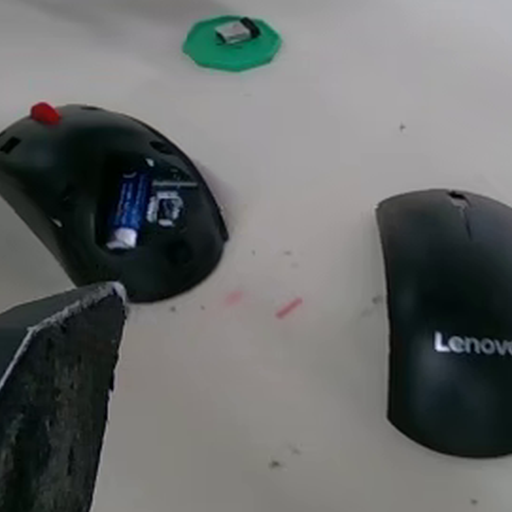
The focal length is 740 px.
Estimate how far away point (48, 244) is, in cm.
25.9
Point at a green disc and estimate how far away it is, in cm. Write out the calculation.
Position in the image: (204, 48)
Endpoints: (186, 43), (280, 43)
Apparent size = 280 - 186 = 94 px
Physical size ≈ 4.7 cm
Distance = focal length * physical size / apparent size = 740 * 4.7 / 94 = 37.0 cm
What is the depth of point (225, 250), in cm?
28.1
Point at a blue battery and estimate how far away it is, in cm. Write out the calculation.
Position in the image: (133, 187)
Endpoints: (119, 249), (139, 172)
Apparent size = sqrt((139 - 119)^2 + (249 - 172)^2) = 80 px
Physical size ≈ 2.9 cm
Distance = focal length * physical size / apparent size = 740 * 2.9 / 80 = 26.8 cm
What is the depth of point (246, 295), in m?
0.266
